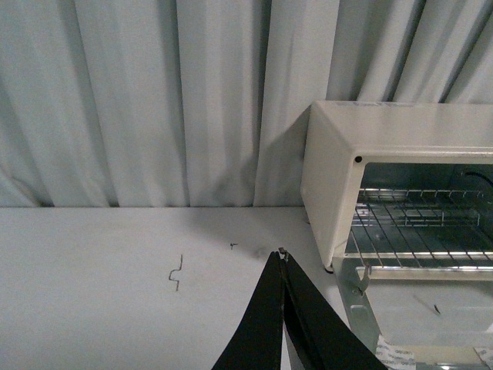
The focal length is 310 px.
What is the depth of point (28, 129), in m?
0.466
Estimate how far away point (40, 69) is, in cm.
42.2
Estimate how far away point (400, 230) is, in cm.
47.1
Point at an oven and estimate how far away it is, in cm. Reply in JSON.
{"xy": [397, 185], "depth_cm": 51.9}
